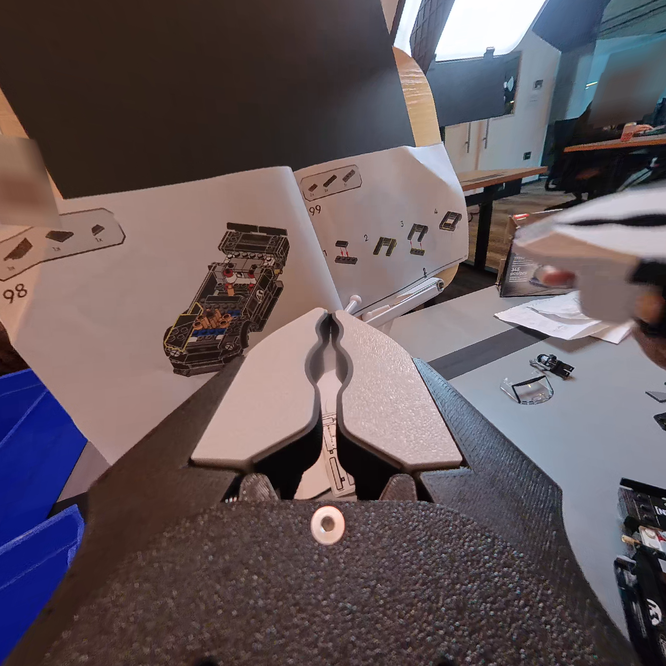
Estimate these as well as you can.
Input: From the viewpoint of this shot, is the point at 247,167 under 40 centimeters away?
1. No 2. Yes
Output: 2
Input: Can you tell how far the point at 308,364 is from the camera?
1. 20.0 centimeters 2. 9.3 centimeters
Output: 2
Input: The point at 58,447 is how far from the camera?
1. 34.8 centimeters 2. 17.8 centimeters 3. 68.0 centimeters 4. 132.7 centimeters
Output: 1
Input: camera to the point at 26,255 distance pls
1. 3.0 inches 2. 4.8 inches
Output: 2
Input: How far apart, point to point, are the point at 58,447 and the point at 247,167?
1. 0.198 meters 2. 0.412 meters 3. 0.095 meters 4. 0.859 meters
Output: 2
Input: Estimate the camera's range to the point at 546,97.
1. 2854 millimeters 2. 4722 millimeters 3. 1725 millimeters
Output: 2
